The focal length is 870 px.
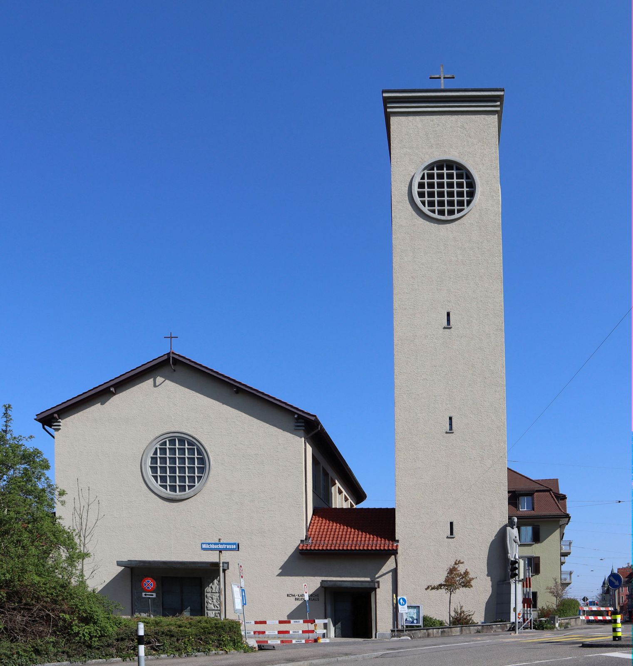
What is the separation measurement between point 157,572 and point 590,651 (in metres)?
18.8

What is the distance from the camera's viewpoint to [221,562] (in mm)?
28875

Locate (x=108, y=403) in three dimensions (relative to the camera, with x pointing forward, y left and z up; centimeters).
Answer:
(3394, 812, -277)

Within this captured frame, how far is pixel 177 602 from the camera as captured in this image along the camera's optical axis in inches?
1262

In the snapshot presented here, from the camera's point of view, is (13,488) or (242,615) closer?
(13,488)

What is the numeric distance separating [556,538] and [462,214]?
29.0m

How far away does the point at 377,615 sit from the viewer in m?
31.1

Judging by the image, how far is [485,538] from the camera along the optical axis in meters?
31.3

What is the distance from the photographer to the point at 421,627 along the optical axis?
3017 cm

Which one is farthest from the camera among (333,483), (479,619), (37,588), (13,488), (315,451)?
(333,483)

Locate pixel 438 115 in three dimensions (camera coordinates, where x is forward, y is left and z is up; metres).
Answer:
(35.16, -4.92, 8.83)

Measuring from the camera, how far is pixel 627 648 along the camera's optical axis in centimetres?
1848

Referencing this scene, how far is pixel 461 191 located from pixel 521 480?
2722 centimetres

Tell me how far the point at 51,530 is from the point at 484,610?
15.4 m

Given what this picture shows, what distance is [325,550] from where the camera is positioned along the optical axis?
3120 cm

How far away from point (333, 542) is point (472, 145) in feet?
54.1

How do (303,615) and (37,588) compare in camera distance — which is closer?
(37,588)

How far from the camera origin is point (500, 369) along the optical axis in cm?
3262

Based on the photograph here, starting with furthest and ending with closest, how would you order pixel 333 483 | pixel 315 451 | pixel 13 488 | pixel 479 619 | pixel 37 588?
pixel 333 483
pixel 315 451
pixel 479 619
pixel 13 488
pixel 37 588

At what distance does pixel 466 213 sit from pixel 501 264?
245 centimetres

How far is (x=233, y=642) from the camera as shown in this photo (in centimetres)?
2147

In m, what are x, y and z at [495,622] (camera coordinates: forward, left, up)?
(29.88, -6.17, -9.96)
